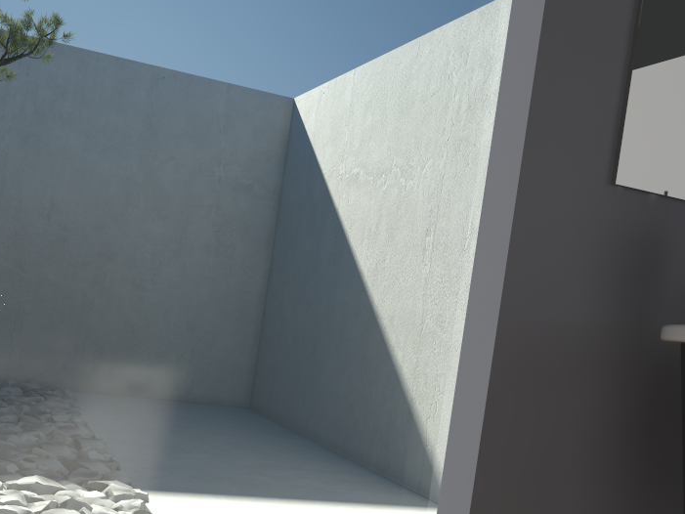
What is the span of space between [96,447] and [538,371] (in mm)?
748

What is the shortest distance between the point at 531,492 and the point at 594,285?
1.23ft

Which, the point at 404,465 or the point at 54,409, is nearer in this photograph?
the point at 54,409

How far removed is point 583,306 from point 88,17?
944 millimetres

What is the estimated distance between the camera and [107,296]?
1308mm

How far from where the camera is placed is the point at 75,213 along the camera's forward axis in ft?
4.24

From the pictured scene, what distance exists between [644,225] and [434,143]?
40cm

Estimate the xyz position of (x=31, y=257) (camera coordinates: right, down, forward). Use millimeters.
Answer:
(-463, 0, 1264)

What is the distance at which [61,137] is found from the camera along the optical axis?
1.28 meters

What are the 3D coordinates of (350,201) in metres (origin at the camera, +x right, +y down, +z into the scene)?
(0.01, -0.09, 1.48)

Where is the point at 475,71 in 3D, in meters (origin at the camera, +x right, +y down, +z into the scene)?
(0.23, -0.33, 1.58)

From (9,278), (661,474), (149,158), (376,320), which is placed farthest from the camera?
(661,474)

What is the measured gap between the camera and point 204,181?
4.51 ft

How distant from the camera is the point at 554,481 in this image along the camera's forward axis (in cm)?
151

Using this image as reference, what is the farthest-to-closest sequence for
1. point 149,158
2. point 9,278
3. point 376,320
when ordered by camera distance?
point 376,320, point 149,158, point 9,278

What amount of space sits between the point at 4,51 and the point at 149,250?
357 millimetres

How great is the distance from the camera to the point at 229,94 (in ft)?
4.57

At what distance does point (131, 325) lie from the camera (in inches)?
52.1

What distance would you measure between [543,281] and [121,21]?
806 millimetres

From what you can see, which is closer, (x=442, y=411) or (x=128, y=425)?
(x=128, y=425)

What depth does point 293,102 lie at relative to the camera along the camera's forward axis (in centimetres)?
144

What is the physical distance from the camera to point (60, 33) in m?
1.29

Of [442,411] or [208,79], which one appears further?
[442,411]
